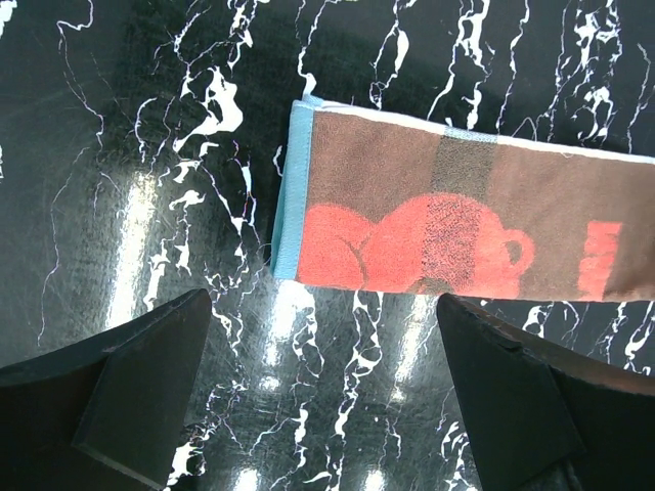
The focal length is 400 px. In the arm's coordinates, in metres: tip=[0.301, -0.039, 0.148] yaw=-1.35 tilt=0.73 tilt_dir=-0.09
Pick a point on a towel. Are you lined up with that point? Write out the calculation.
Towel: pixel (431, 221)
Spot straight below the gripper: (278, 248)
Error right in the image ≈ 0.119 m
Error up in the image ≈ 0.014 m
Image right, in the arm's axes = (cos(yaw), sin(yaw)) = (cos(-1.35), sin(-1.35)) = (0.219, -0.976)
Image up, in the arm's axes = (-sin(yaw), cos(yaw)) = (0.976, 0.219)
Move = error right * image right + error up * image up = 0.119 * (0.219, -0.976) + 0.014 * (0.976, 0.219) = (0.040, -0.113) m
Goal = tip + move = (0.301, -0.039) + (0.040, -0.113) = (0.341, -0.152) m
Length of the move = sqrt(0.040^2 + (-0.113)^2) = 0.120 m
Lined up (within 0.02 m)? 0.120 >= 0.02, so no
